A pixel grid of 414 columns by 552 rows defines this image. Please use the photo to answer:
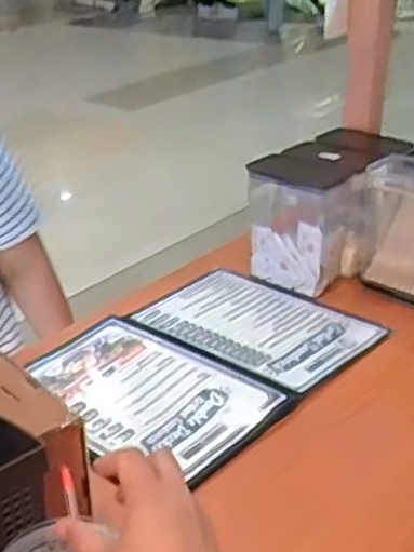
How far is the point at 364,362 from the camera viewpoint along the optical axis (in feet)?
3.50

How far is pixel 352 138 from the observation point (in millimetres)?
1337

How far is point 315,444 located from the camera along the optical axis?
88.2cm

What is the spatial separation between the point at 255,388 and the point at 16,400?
34.5cm

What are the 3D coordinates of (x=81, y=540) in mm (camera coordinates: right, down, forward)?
(-83, 176, 519)

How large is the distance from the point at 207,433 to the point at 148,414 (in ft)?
0.26

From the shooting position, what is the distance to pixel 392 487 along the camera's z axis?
0.81m

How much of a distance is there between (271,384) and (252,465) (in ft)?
0.48

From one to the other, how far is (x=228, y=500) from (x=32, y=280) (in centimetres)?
67.4

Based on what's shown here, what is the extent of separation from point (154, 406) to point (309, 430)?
185 millimetres

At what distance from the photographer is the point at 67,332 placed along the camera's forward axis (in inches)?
56.81

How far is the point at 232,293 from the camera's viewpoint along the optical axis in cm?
122.3

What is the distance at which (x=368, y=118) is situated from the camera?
4.427ft

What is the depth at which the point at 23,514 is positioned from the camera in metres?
0.63

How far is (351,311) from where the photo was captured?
1.19m

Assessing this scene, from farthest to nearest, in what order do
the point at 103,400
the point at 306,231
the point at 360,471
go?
the point at 306,231 > the point at 103,400 > the point at 360,471

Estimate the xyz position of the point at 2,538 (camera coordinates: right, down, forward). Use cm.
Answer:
(-16.2, 20.9, 61.7)

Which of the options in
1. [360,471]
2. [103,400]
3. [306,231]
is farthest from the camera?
[306,231]

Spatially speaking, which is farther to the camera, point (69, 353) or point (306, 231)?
point (306, 231)

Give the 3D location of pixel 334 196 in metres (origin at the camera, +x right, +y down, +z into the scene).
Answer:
(0.189, -0.118, 1.212)

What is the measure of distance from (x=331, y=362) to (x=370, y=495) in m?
0.27

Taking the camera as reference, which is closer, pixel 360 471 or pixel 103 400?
pixel 360 471
